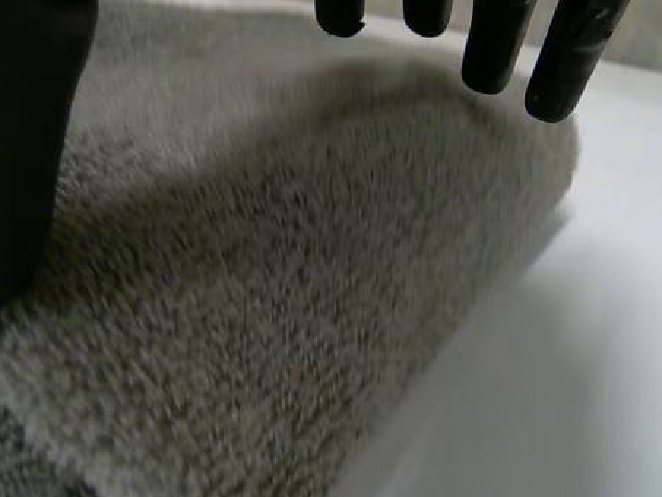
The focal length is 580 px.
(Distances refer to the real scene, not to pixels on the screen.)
Measure how far the spot at (615, 369) and the spot at (624, 423) are from each other.
2.5 centimetres
Depth of the spot at (656, 256) minus depth of the spot at (615, 369)?
6.6 centimetres
Could you work out the distance between the spot at (630, 29) and the spot at (620, 142)?
26.5 centimetres
Can you measure the spot at (656, 256) to the spot at (582, 326)?
7.6 centimetres
From the camera's viewpoint, is the spot at (582, 326) closer in than the spot at (588, 151)?
yes
